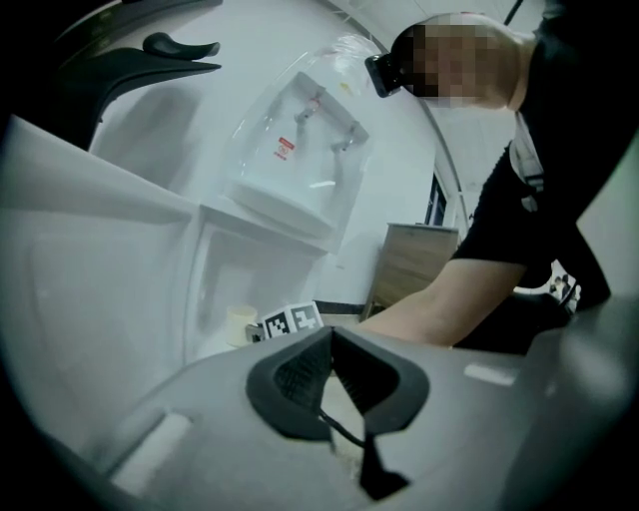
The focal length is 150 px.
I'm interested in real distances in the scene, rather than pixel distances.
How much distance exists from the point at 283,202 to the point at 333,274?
29.39 inches

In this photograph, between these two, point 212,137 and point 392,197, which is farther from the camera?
point 392,197

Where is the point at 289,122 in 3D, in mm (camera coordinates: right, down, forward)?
(-68, -258, 234)

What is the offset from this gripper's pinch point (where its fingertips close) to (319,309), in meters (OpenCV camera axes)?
(-0.034, 0.313, 0.848)

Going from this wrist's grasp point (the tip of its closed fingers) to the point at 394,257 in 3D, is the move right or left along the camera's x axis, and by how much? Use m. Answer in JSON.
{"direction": "right", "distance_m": 0.433}

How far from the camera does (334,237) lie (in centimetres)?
34.6

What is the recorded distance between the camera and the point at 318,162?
0.978 ft

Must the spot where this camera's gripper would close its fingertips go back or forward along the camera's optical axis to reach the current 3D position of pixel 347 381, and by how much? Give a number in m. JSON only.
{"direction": "back", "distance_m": 0.026}

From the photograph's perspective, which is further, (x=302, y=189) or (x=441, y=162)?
(x=441, y=162)

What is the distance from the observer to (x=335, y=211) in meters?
0.343

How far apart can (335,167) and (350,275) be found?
2.630ft

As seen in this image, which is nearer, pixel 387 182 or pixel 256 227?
pixel 256 227

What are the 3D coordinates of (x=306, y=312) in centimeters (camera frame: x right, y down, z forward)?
(-3.3, 10.8, 26.5)

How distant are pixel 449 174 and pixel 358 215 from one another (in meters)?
2.809

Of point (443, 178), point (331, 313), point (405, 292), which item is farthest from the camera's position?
point (443, 178)

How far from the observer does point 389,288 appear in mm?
866

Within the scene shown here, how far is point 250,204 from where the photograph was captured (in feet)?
0.718

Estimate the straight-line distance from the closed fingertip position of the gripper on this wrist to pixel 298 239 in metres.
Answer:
0.210

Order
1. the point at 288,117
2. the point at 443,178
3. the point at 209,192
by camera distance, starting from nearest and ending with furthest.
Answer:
the point at 209,192, the point at 288,117, the point at 443,178

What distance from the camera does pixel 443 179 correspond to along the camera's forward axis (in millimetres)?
2378

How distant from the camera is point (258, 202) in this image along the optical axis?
0.726 ft

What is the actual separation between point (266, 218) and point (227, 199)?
69 millimetres

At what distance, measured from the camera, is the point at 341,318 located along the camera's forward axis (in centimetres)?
101.7

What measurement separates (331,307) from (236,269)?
0.769 meters

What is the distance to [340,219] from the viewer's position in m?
0.349

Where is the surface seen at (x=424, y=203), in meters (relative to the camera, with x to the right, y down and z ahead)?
(1.195, -0.611, 1.541)

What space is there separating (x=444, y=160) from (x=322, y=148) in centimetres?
300.6
